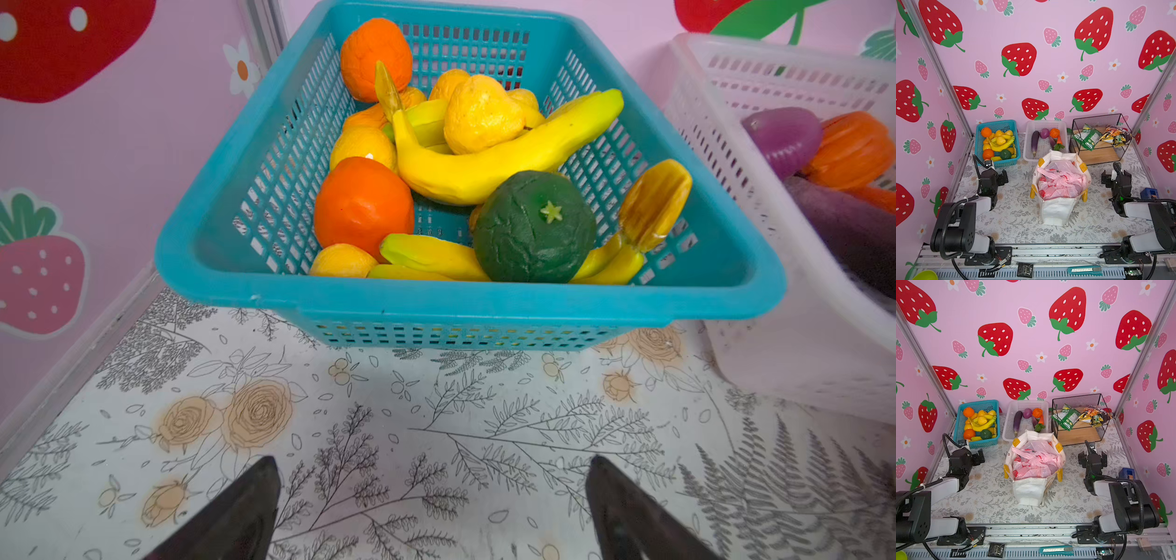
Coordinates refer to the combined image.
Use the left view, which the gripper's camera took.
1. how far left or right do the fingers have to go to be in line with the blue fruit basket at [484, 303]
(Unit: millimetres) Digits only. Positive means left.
-20
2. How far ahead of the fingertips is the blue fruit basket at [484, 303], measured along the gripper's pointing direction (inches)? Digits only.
1.6
